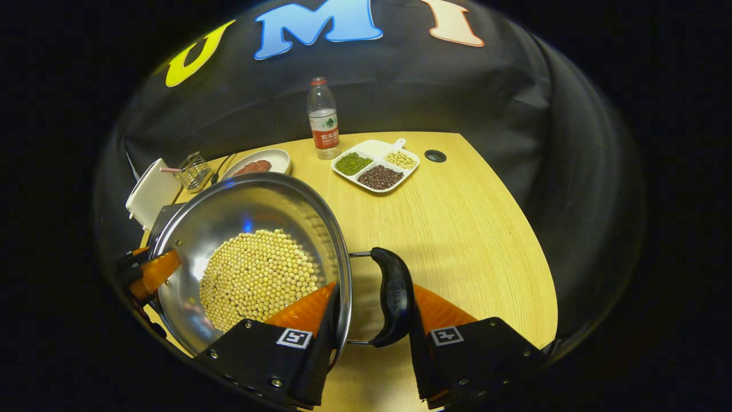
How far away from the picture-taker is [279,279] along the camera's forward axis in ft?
0.57

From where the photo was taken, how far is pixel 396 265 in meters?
0.12

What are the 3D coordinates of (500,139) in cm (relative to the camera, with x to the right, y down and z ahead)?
(44.8, -27.0, 45.5)

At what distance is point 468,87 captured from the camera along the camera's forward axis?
34.7 centimetres

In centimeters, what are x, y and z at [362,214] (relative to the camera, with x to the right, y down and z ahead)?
(-0.7, 0.7, 31.0)

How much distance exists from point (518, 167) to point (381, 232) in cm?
61.6

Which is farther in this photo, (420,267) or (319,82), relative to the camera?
(319,82)

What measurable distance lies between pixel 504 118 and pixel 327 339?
2.280 ft

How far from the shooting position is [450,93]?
37.6 cm

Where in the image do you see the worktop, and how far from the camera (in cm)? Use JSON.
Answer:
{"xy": [469, 229], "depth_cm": 27.3}

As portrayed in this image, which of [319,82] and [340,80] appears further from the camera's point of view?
[340,80]

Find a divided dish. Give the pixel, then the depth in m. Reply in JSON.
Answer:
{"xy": [375, 166], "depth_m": 0.375}

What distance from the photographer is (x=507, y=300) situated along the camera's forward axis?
0.593ft

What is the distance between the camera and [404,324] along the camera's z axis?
9.0 cm

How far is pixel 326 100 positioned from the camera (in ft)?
1.01

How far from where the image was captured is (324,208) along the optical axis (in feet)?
0.52

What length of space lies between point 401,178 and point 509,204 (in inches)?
9.50

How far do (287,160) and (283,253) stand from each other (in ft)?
0.97

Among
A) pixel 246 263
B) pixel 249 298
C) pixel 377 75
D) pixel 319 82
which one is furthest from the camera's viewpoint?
pixel 377 75
